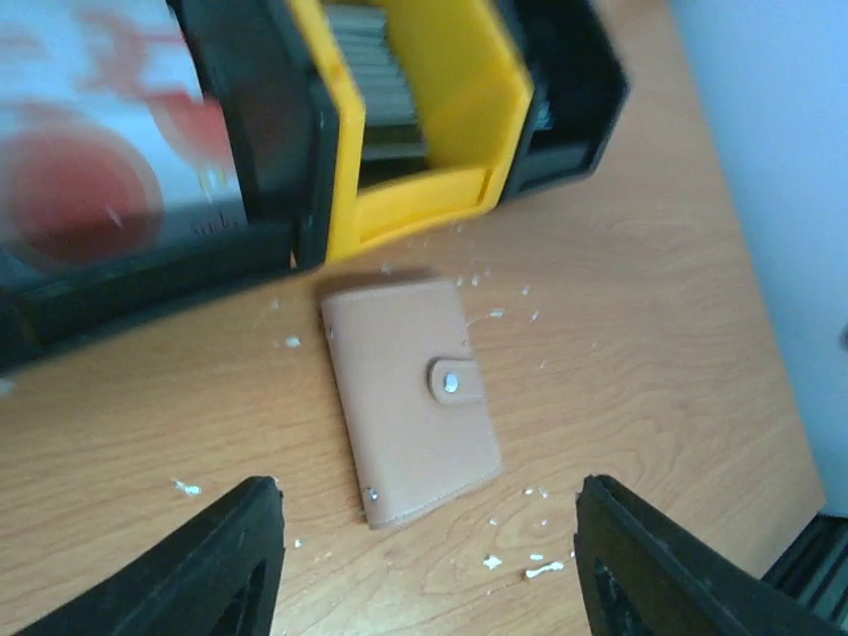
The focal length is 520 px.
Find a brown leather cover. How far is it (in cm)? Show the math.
Location: (422, 436)
Edges: (388, 284), (437, 506)
Span in the image = √((437 − 388)² + (506 − 284)²) = 227 px
Physical span ≈ 10.6 cm
Depth = focal length × physical span / span in the image = 520 × 10.6 / 227 = 24.3 cm
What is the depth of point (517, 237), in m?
0.35
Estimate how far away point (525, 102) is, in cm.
25.4
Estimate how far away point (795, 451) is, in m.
0.56
